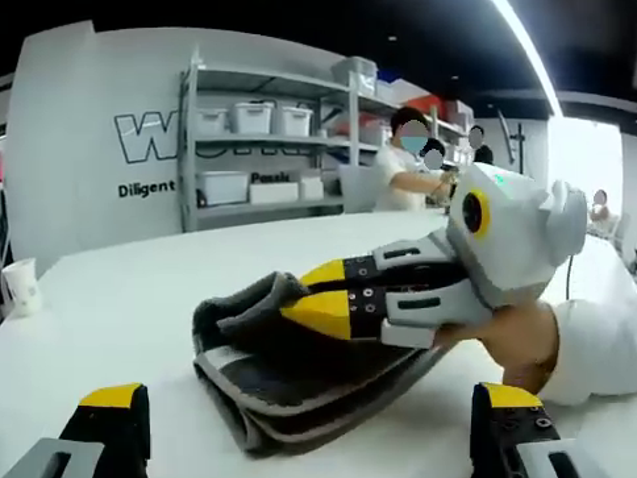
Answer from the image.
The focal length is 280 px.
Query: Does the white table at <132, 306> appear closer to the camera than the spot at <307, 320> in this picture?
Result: No
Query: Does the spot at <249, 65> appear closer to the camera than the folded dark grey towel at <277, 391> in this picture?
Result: No
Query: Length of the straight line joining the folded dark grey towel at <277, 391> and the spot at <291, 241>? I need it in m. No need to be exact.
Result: Roughly 0.60 m
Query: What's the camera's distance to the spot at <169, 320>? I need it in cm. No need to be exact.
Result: Roughly 31 cm
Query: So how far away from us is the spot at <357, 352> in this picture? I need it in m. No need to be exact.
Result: Roughly 0.19 m
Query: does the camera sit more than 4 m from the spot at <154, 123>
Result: No
